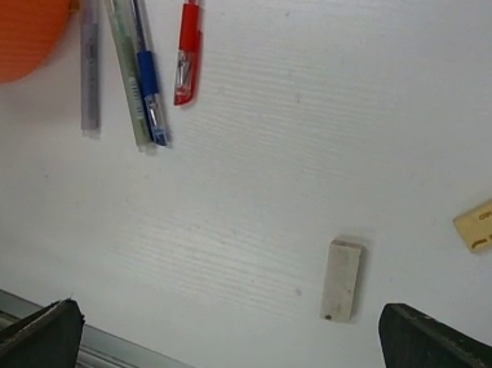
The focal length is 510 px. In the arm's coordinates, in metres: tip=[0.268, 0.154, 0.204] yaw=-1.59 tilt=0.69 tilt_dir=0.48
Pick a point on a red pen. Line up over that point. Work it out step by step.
Red pen: at (189, 30)
Going straight down, the gripper lands at: (347, 198)
Gap right in the picture ~ -0.105 m
Gap up in the picture ~ 0.107 m
Picture right, in the arm's axes = (cos(yaw), sin(yaw)) = (cos(-1.59), sin(-1.59)) = (-0.019, -1.000)
Picture up, in the arm's axes = (-sin(yaw), cos(yaw)) = (1.000, -0.019)
Move = gap right * picture right + gap up * picture up = -0.105 * (-0.019, -1.000) + 0.107 * (1.000, -0.019) = (0.109, 0.103) m
Target = tip + move = (0.268, 0.154) + (0.109, 0.103) = (0.377, 0.257) m
Length of the move = sqrt(0.109**2 + 0.103**2) = 0.150 m
Lined up already (within 0.02 m)? 0.150 >= 0.02, so no
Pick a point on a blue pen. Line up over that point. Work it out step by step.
Blue pen: at (149, 85)
Going straight down, the gripper lands at: (347, 198)
Gap right in the picture ~ -0.137 m
Gap up in the picture ~ 0.072 m
Picture right, in the arm's axes = (cos(yaw), sin(yaw)) = (cos(-1.59), sin(-1.59)) = (-0.019, -1.000)
Picture up, in the arm's axes = (-sin(yaw), cos(yaw)) = (1.000, -0.019)
Move = gap right * picture right + gap up * picture up = -0.137 * (-0.019, -1.000) + 0.072 * (1.000, -0.019) = (0.075, 0.136) m
Target = tip + move = (0.268, 0.154) + (0.075, 0.136) = (0.343, 0.290) m
Length of the move = sqrt(0.075**2 + 0.136**2) = 0.155 m
Lined up already (within 0.02 m)? 0.155 >= 0.02, so no
